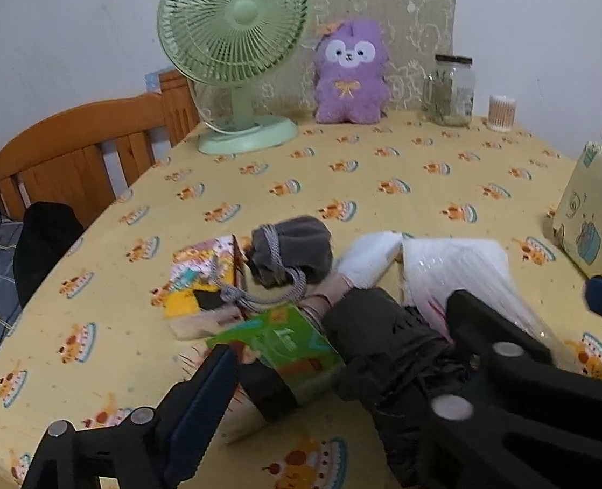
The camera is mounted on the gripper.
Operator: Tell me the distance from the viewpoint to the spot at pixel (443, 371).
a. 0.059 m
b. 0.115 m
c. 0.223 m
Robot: b
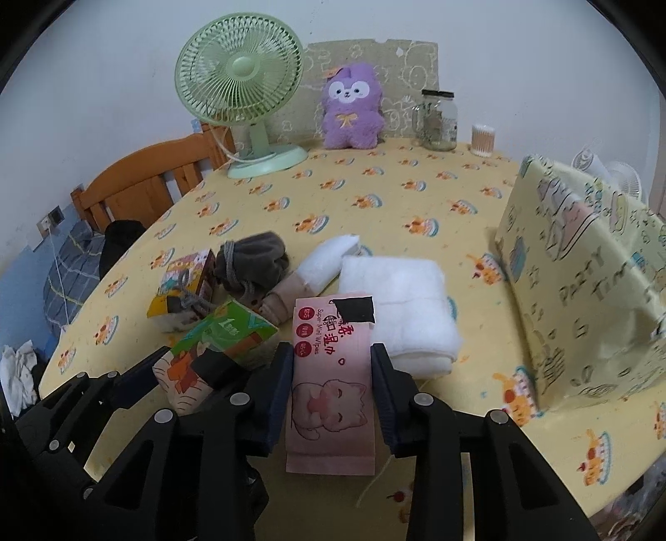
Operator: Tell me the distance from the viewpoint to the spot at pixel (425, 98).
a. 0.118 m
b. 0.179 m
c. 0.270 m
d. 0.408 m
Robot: d
